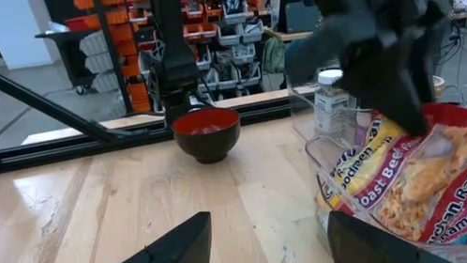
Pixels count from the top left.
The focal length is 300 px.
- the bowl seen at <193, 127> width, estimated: 10.1 centimetres
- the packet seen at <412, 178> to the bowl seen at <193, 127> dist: 39.5 centimetres
